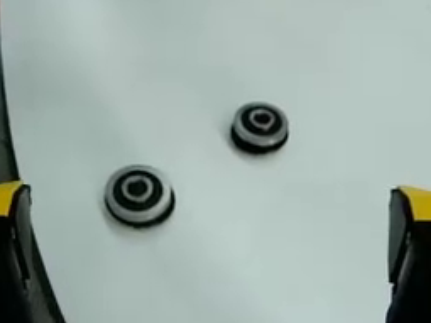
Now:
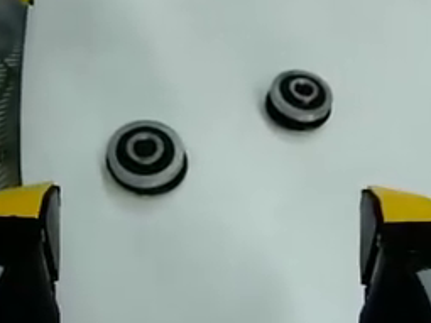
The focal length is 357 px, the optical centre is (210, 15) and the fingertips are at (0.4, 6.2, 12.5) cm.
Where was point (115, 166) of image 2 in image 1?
[113, 205]
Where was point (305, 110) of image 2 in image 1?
[265, 136]
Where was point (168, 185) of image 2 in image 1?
[160, 217]
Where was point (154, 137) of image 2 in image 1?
[144, 179]
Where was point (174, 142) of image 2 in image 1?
[162, 181]
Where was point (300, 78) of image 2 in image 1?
[257, 109]
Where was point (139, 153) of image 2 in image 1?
[133, 192]
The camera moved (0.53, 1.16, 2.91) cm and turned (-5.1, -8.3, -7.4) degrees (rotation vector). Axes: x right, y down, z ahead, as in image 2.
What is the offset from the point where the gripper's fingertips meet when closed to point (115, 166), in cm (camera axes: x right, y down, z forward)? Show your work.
Same point in image 1: (113, 205)
Lens distortion: too large to triangulate
Estimated depth ≈ 17.0 cm
Right of the camera ≈ -4.9 cm
Down from the camera ≈ 7.9 cm
From the fingertips = (right, down, depth) − fingertips = (-4.9, 7.9, 17.0) − (0.4, 6.2, 12.5) = (-5.3, 1.7, 4.5) cm
Between the fingers? no
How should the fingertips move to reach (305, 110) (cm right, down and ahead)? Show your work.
Same point in image 1: (265, 136)
Lens distortion: small
With the camera's turn undone = (265, 136) rotated by (5.1, 8.3, 7.4) degrees = (303, 114)
Disparity in y = 114 − 110 = 4 px, too small to triangulate
Estimated depth ≈ 20.8 cm
Right of the camera ≈ 5.8 cm
Down from the camera ≈ 5.9 cm
From the fingertips = (right, down, depth) − fingertips = (5.8, 5.9, 20.8) − (0.4, 6.2, 12.5) = (5.4, -0.3, 8.3) cm
Between the fingers? no
